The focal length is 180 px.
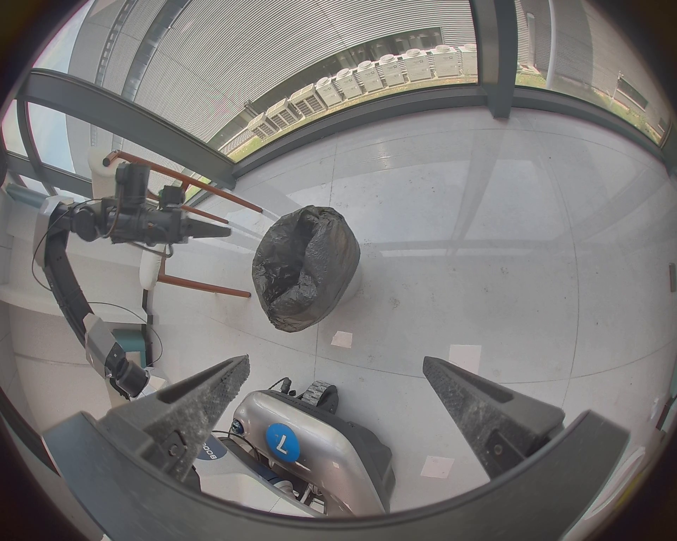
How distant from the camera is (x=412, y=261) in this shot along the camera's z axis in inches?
19.68

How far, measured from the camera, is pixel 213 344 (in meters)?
0.94

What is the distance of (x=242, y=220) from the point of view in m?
0.94

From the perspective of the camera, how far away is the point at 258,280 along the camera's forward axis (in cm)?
42.1

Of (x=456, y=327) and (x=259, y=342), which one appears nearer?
(x=456, y=327)

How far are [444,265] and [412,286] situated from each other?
0.354 feet

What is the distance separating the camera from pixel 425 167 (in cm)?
50.9

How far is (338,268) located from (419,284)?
25.4cm

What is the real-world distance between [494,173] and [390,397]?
0.74m

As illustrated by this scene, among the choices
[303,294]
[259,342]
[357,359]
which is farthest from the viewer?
[259,342]

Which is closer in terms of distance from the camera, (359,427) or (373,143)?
(359,427)

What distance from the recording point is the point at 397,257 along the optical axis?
0.52 m

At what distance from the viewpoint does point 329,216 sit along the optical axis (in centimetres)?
38.0

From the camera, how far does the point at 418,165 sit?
0.52 m

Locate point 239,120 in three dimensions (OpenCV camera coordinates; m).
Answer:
(-0.489, -0.768, 0.688)

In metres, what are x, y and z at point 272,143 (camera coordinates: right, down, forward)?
(-0.349, -0.698, 0.835)

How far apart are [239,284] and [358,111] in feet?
3.15

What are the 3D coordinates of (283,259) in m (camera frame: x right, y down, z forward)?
(-0.130, -0.033, 0.440)

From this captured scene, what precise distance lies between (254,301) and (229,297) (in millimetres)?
236

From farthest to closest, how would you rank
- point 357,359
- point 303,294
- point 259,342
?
point 259,342, point 357,359, point 303,294

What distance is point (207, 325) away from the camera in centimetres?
99.2

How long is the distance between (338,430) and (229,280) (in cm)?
89.7

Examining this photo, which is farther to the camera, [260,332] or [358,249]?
[260,332]
